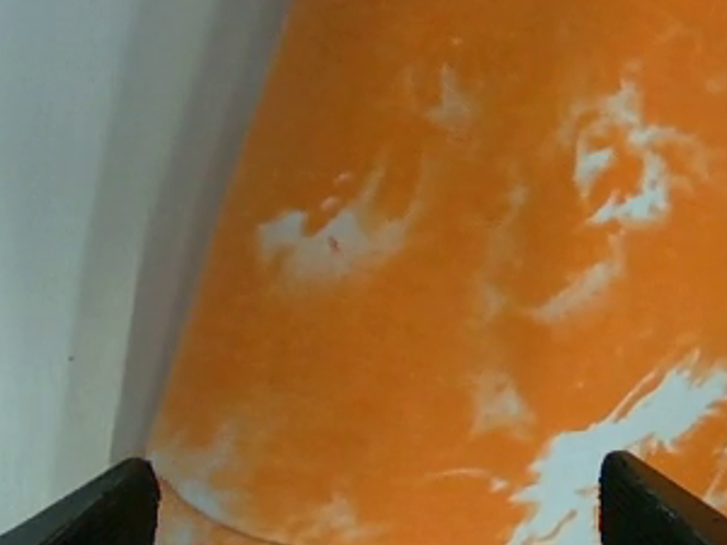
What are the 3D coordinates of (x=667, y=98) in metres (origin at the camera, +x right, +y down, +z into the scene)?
(0.071, -0.040, 0.224)

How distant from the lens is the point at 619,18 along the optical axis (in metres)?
0.217

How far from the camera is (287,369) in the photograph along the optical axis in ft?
0.751

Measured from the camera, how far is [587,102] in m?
0.221

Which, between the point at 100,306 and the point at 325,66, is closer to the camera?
the point at 325,66

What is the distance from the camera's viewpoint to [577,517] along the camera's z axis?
0.279 m

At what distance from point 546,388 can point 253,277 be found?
8.2cm

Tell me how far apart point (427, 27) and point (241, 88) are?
0.212ft

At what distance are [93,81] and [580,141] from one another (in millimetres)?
121

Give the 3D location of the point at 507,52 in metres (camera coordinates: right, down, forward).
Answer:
(0.032, -0.049, 0.217)

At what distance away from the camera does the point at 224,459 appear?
231 millimetres

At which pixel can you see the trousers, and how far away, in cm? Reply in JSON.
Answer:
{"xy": [633, 257], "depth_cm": 23.9}

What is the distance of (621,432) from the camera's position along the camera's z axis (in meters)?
0.268

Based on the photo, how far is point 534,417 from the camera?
24.8 cm

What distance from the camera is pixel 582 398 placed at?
0.253m

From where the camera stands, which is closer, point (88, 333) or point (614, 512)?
point (614, 512)

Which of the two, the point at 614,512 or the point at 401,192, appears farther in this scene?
the point at 401,192

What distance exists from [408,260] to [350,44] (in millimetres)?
50
